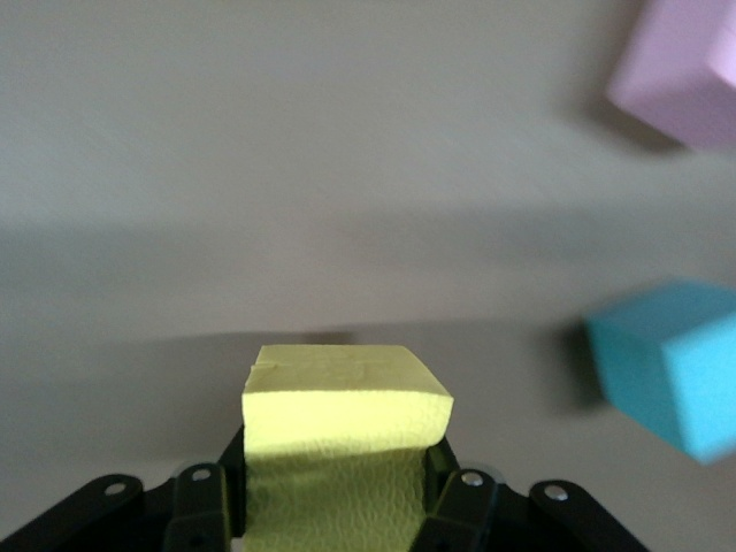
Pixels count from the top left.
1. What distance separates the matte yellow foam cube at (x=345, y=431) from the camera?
about 12.7 cm
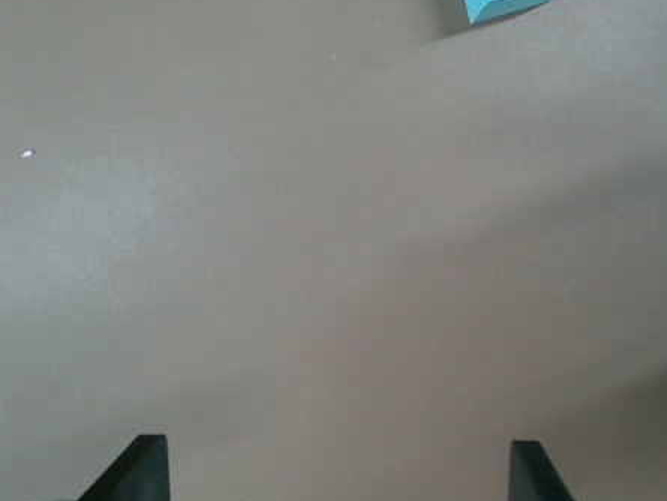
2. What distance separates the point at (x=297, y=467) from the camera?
about 47.2 cm
